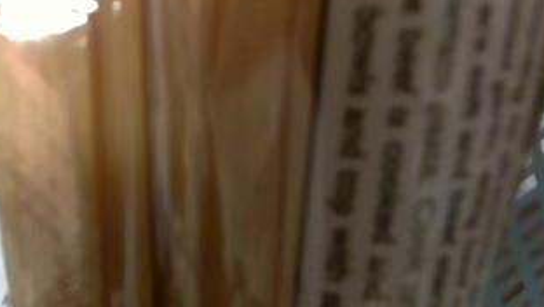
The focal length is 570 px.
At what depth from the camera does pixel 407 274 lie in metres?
0.060

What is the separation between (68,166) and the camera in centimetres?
5.3

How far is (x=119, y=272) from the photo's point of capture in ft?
0.184

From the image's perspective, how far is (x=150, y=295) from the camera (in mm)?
58

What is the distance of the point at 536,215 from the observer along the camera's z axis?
1.569 feet

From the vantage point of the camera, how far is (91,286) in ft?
0.184

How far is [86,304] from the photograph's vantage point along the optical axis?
5.6 centimetres

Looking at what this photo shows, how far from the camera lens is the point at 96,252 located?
0.181 feet

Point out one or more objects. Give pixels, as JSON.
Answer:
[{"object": "long orange-brown snack pack", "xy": [204, 189]}]
